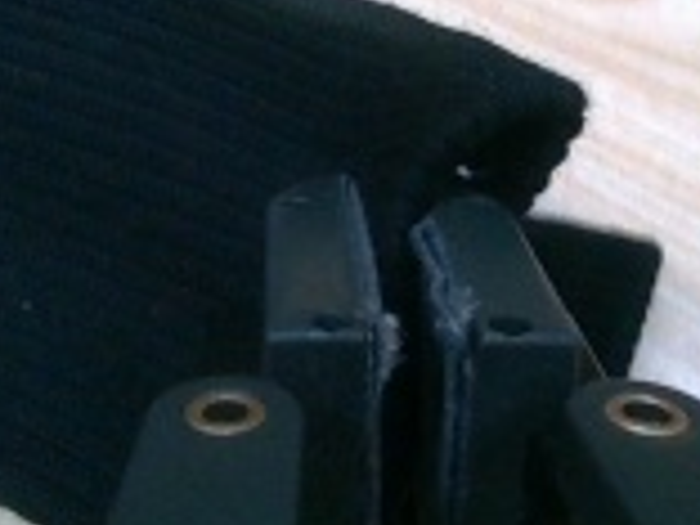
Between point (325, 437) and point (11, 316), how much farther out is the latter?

21 millimeters

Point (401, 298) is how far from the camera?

92 millimeters

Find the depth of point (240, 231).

98 millimeters

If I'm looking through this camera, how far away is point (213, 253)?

97 millimeters

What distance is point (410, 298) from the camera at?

91 millimeters

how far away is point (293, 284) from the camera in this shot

80 millimeters

